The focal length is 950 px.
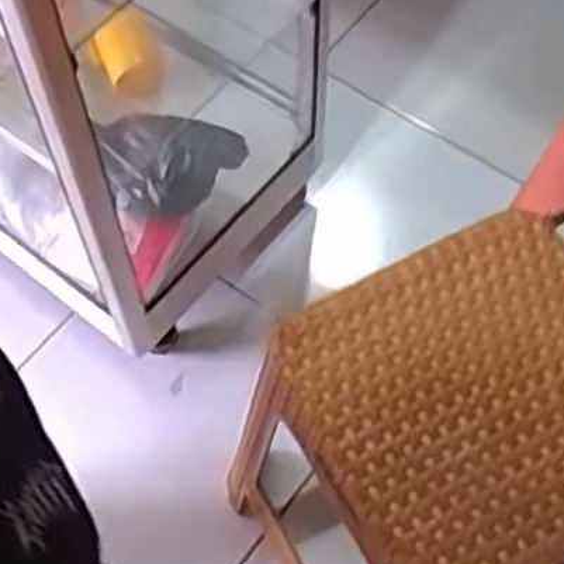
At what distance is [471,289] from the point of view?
0.837m

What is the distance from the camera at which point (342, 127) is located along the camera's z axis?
159.4 centimetres

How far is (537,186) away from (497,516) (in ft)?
1.255

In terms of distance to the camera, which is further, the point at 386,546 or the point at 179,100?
the point at 179,100

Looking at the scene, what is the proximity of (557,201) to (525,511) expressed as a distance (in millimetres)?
358

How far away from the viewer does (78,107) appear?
79.3 cm

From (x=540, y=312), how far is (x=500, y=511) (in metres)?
0.176

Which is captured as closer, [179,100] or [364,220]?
[179,100]

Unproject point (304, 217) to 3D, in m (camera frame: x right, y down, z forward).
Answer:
(0.032, -0.097, 1.404)

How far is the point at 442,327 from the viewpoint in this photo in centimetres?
82.6

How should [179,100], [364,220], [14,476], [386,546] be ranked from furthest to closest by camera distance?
1. [364,220]
2. [179,100]
3. [386,546]
4. [14,476]

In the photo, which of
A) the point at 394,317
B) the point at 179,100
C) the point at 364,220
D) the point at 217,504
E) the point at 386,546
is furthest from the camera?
the point at 364,220

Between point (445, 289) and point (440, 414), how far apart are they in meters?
0.118

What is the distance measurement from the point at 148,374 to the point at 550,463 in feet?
2.201

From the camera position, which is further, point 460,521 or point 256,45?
point 256,45

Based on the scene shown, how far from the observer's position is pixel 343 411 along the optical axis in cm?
77.6

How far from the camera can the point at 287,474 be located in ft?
4.014

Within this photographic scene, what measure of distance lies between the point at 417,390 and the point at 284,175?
0.551m

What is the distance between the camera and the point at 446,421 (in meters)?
0.779

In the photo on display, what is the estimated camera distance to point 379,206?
1978 mm

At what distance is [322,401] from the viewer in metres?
0.781

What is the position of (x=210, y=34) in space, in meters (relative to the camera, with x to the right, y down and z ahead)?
(-0.122, -0.420, 1.585)

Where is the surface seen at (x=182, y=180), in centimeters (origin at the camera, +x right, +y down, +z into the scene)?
(-12.0, -12.2, 112.7)
